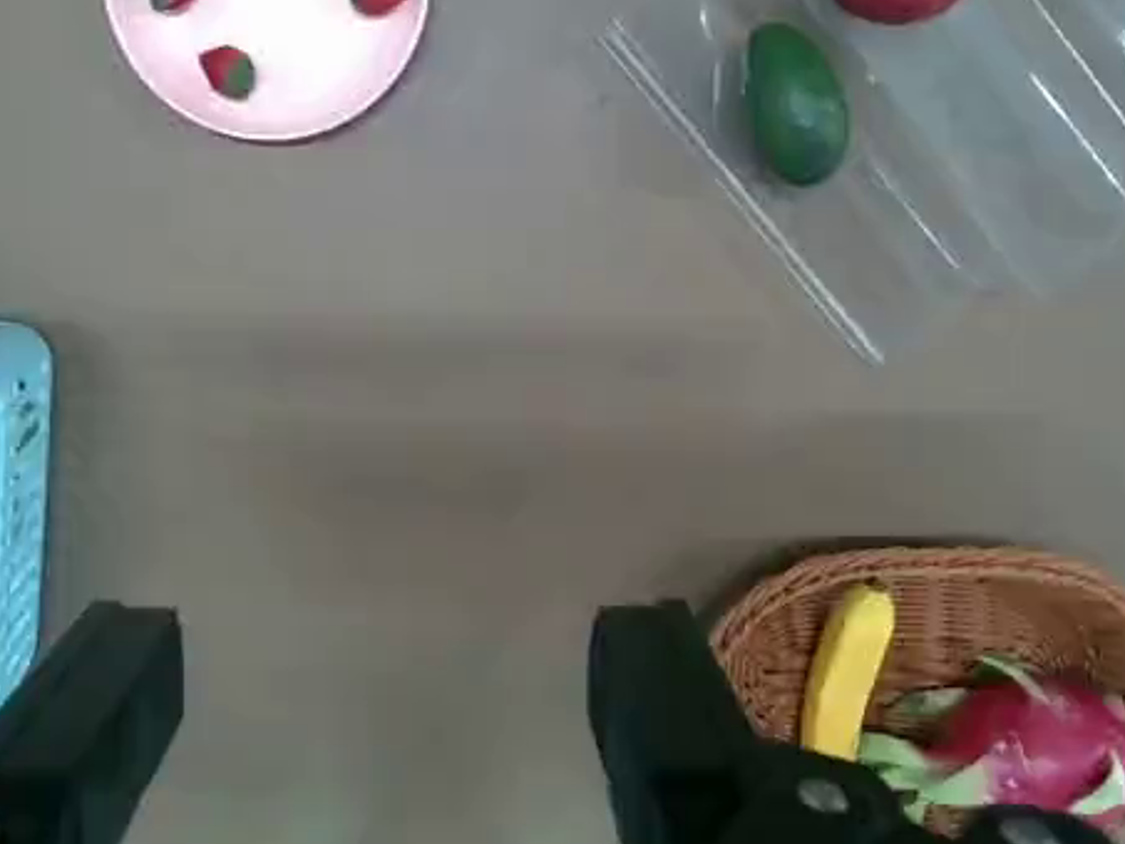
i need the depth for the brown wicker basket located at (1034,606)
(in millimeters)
approx. 673 mm
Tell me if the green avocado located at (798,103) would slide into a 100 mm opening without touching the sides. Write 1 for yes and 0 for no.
1
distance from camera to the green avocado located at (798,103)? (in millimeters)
approx. 549 mm
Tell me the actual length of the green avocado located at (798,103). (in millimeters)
approx. 91 mm
